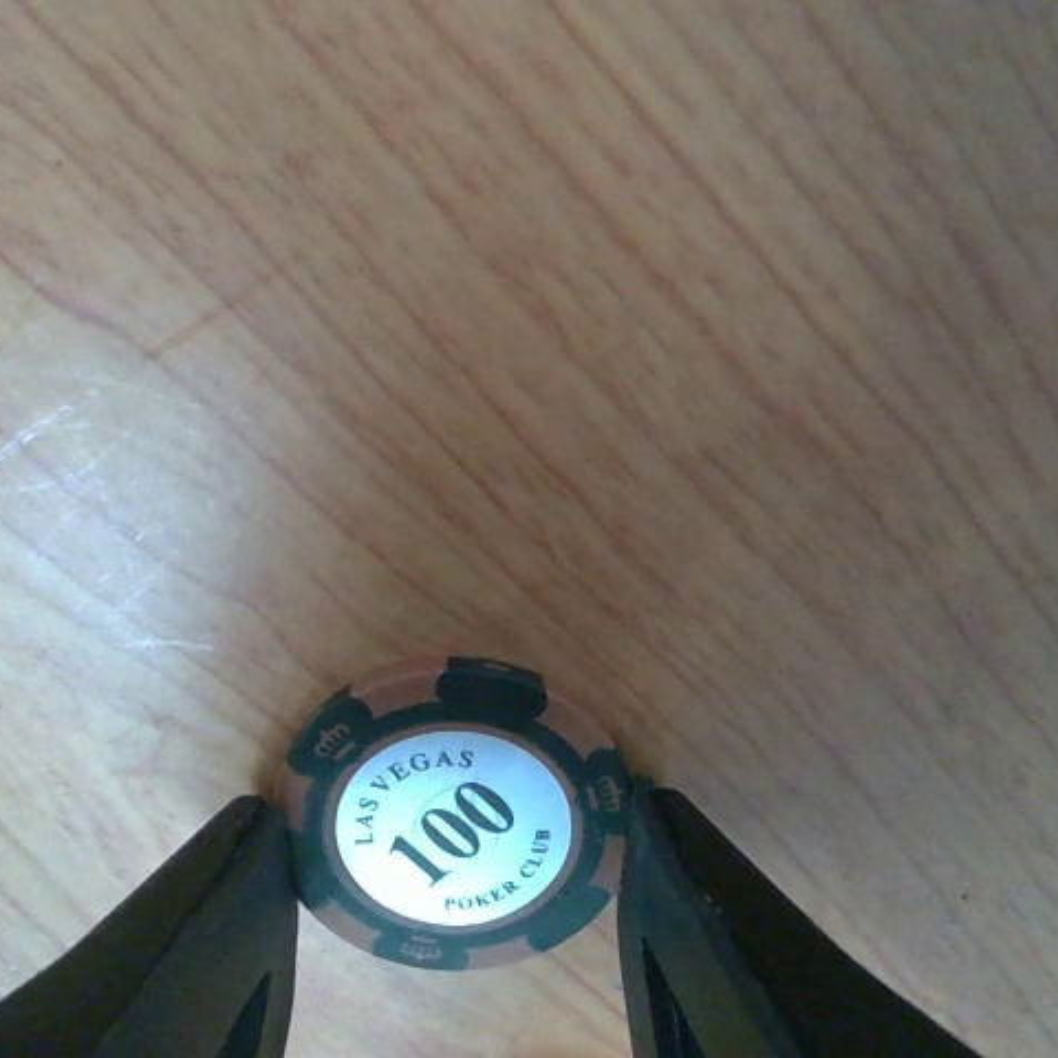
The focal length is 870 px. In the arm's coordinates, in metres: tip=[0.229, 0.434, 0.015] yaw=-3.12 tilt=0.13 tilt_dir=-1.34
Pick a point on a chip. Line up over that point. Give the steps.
Chip: pixel (455, 803)
Spot straight below the gripper: (453, 833)
Offset right in the picture ≈ 0.000 m
Offset up in the picture ≈ 0.007 m
Picture right, in the arm's axes = (cos(yaw), sin(yaw)) = (cos(-3.12), sin(-3.12)) = (-1.000, -0.022)
Picture up, in the arm's axes = (-sin(yaw), cos(yaw)) = (0.022, -1.000)
Move = offset right · picture right + offset up · picture up = 0.000 · (-1.000, -0.022) + 0.007 · (0.022, -1.000) = (0.000, -0.007) m
Goal = tip + move = (0.229, 0.434) + (0.000, -0.007) = (0.229, 0.427) m
Length of the move = √(0.000² + (-0.007)²) = 0.007 m
Already lined up (within 0.02 m)? 0.007 < 0.02, so yes
